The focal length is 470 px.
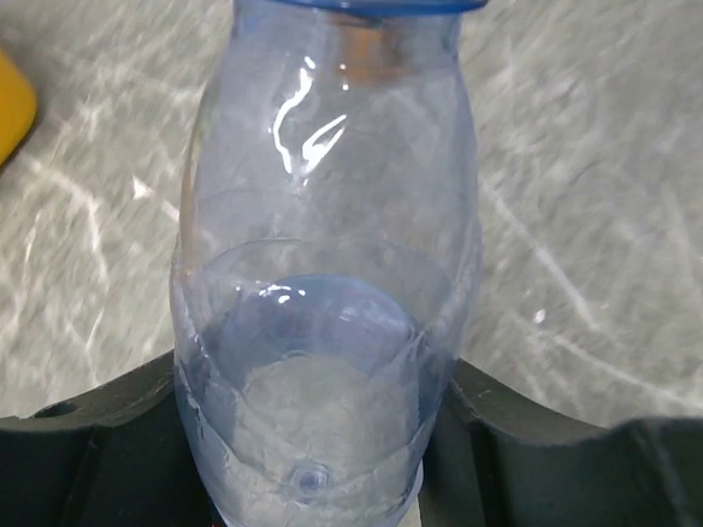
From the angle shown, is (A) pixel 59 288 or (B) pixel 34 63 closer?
(A) pixel 59 288

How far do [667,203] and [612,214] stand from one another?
3.4cm

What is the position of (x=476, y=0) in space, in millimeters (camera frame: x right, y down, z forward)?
(98, -208, 374)

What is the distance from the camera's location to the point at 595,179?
1.012ft

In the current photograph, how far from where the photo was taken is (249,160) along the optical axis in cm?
35.4

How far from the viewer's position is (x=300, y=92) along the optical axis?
1.191 feet

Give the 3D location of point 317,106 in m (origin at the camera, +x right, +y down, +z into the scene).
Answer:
(-0.026, -0.119, 0.357)

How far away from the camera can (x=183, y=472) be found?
9.2cm

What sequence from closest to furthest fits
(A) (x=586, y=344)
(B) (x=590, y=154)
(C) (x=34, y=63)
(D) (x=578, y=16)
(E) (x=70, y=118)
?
(A) (x=586, y=344) < (B) (x=590, y=154) < (D) (x=578, y=16) < (E) (x=70, y=118) < (C) (x=34, y=63)

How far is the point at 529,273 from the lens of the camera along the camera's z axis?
0.293 meters

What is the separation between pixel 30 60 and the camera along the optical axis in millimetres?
422

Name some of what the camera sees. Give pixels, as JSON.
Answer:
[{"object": "clear water bottle", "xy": [325, 256]}]

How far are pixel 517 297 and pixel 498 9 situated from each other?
9.19 inches

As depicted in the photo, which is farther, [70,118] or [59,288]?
[70,118]

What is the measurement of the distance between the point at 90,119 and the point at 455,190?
0.996 ft

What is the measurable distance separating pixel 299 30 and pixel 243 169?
4.85 inches

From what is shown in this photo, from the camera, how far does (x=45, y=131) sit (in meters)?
0.390

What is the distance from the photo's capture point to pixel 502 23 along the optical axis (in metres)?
0.363
